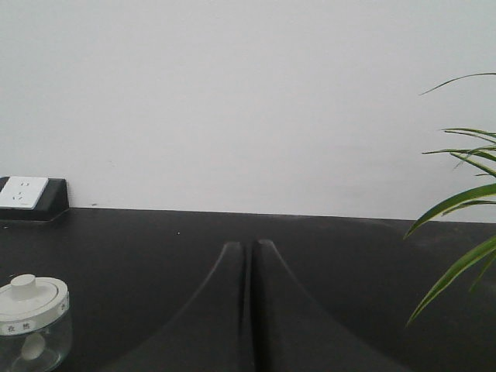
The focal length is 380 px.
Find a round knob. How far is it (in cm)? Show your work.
Pixel: (23, 284)
Edge pixels: (22, 275), (25, 299)
Apparent span = √((25 − 22)² + (299 − 275)²) = 24 px
Actual span ≈ 2.5 cm
Depth = focal length × actual span ÷ apparent span = 380 × 2.5 ÷ 24 = 39.6 cm
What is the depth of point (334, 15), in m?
0.770
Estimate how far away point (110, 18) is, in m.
0.771
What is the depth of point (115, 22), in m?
0.773
